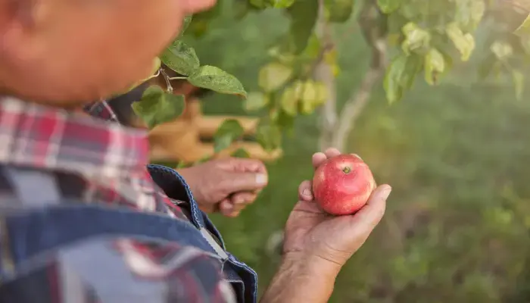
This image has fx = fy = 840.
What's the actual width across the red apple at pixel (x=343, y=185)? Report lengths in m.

Approximately 0.073 m.

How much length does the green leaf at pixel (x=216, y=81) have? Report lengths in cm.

Probably 6.6 cm.

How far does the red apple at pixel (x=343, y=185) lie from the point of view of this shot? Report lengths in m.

Somewhere near 0.980 m.

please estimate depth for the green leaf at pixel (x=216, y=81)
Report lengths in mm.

I'd say 958 mm.

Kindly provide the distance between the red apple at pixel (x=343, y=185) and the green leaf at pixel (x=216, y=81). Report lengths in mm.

About 190 mm apart.

